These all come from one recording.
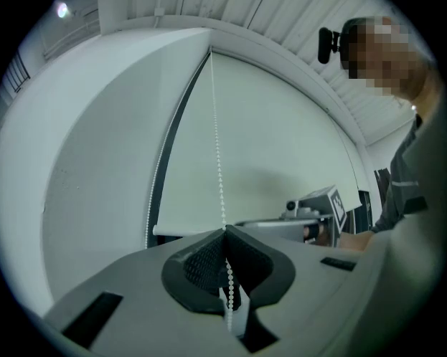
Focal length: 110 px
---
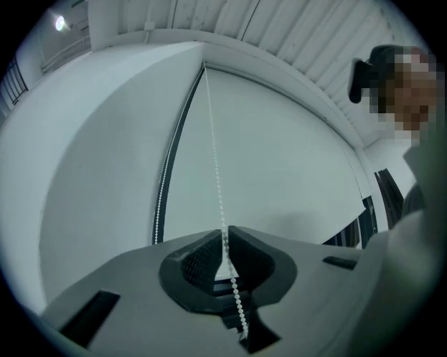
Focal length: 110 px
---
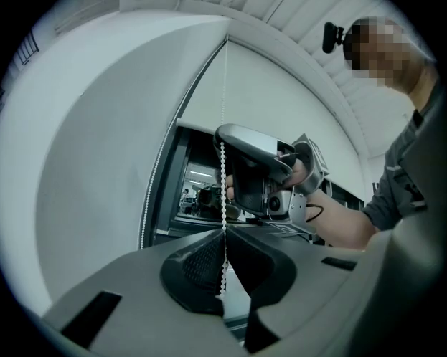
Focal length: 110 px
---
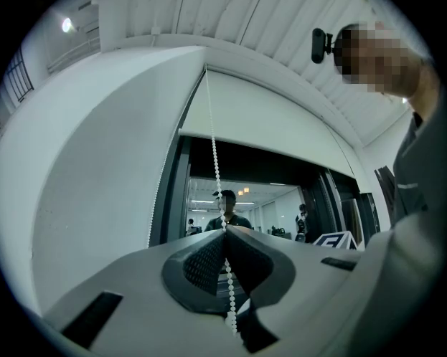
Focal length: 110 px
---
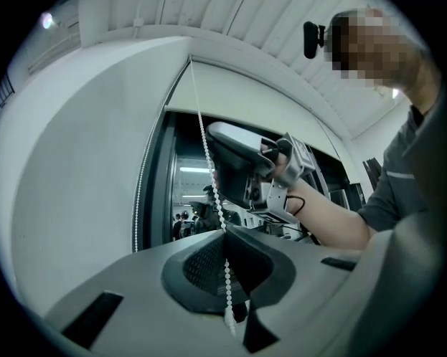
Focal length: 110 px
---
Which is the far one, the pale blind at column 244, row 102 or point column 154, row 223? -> The pale blind at column 244, row 102
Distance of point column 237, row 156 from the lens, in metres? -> 0.155 metres
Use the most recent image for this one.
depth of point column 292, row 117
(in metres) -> 0.715 metres
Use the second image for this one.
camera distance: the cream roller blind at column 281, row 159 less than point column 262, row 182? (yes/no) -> No
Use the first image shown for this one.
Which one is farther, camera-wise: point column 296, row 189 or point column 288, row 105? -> Point column 288, row 105
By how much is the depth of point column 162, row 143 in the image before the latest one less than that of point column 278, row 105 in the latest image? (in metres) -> 0.449 metres
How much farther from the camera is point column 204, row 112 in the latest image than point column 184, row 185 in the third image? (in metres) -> 0.123 metres
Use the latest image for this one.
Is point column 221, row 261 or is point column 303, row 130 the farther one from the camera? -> Point column 303, row 130
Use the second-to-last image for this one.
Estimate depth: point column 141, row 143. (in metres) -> 0.151 metres
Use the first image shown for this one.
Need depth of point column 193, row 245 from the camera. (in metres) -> 0.071 metres
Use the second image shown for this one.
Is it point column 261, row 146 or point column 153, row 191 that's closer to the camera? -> Point column 153, row 191
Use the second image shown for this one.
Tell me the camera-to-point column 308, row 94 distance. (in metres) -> 0.877 metres
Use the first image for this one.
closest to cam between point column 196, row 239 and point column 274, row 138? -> Point column 196, row 239
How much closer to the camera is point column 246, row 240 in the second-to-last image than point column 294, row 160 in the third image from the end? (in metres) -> 0.058 metres
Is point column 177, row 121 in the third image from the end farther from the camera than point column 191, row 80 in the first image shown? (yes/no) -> No
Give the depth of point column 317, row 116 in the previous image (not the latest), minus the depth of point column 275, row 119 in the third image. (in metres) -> 0.726 metres
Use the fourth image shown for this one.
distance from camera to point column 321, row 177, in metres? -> 0.557 metres
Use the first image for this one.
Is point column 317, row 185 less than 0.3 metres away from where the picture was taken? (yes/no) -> No
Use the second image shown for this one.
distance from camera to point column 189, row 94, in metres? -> 0.432 metres
